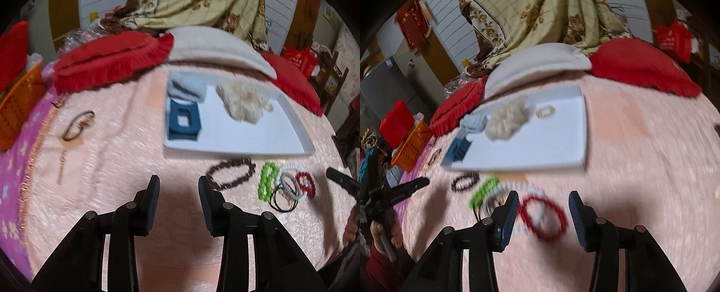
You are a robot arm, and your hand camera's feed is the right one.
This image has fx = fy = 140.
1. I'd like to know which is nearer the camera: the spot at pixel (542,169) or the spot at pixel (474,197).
The spot at pixel (542,169)
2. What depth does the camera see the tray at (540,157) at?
22.7 centimeters
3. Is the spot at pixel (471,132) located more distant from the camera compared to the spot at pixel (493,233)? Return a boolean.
True
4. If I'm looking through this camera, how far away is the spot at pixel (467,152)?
32.0 centimeters
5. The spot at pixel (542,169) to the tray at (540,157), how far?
4.2 centimeters
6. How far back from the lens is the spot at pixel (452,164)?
31.6 centimeters
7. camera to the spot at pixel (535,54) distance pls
34.7 centimeters
